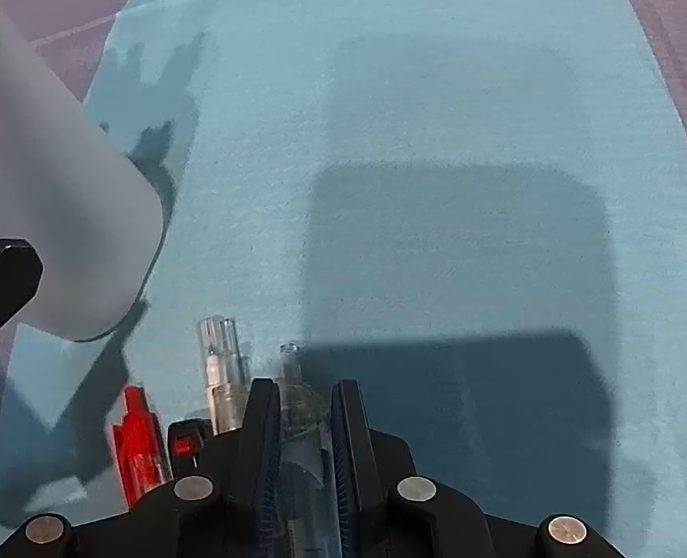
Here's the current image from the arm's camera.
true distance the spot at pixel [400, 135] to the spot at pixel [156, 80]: 11 centimeters
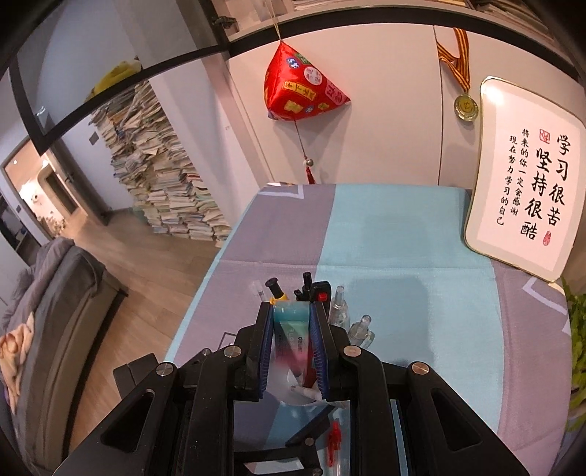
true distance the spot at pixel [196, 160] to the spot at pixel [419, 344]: 78 centimeters
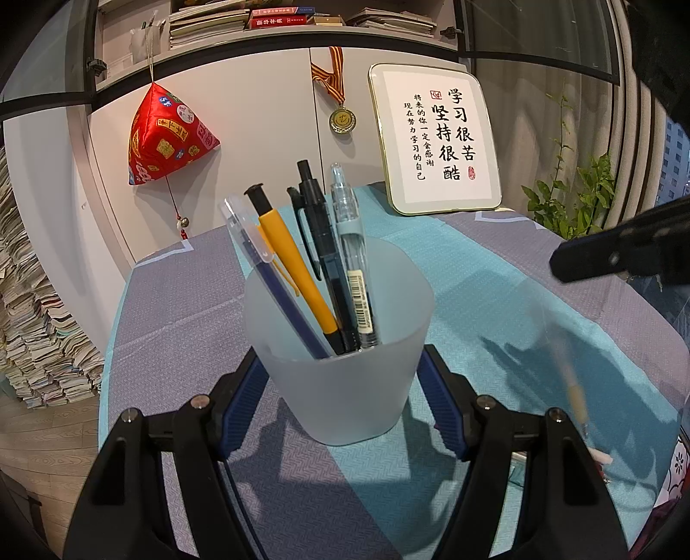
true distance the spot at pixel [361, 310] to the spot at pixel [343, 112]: 58 centimeters
